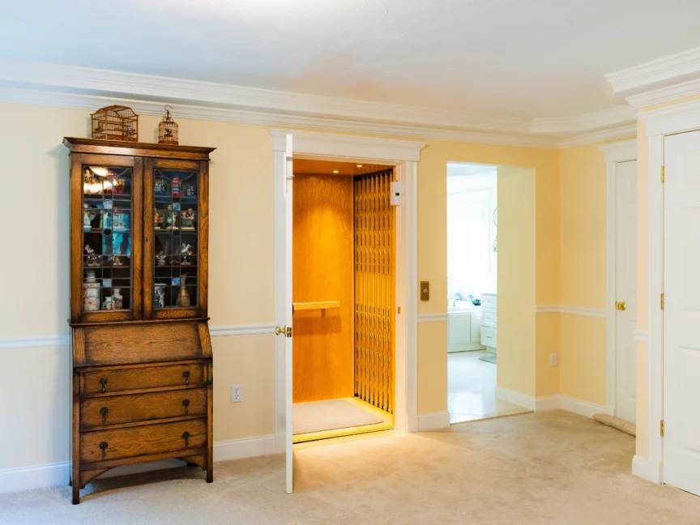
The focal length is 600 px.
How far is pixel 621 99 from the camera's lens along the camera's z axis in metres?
3.85

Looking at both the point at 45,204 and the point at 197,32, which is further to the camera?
the point at 45,204

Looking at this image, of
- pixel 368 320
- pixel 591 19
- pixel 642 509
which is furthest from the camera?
pixel 368 320

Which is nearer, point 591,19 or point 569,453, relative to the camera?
point 591,19

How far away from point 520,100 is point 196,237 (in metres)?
2.43

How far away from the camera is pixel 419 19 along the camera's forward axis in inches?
107

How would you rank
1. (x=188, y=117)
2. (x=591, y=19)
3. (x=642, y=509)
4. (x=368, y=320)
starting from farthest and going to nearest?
(x=368, y=320) > (x=188, y=117) > (x=642, y=509) > (x=591, y=19)

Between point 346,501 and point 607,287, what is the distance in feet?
9.56

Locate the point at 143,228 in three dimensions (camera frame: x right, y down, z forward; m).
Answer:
(-1.23, -0.20, 3.60)

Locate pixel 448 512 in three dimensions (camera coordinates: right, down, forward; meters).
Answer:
(0.53, 1.34, 3.24)

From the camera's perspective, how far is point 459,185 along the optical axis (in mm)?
8734

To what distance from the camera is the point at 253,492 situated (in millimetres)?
3490

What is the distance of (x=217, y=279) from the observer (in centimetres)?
406

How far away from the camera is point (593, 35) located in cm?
295

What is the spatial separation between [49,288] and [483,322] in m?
5.96

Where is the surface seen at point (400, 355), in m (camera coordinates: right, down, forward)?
(0.40, 0.73, 4.73)

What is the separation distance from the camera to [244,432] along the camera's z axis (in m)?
4.16

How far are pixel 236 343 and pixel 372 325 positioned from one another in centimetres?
156

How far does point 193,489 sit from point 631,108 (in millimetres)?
3951

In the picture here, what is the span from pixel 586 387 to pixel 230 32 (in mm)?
4076

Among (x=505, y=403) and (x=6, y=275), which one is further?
(x=505, y=403)

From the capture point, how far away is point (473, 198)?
888cm

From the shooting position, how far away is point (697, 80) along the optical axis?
3.35 metres
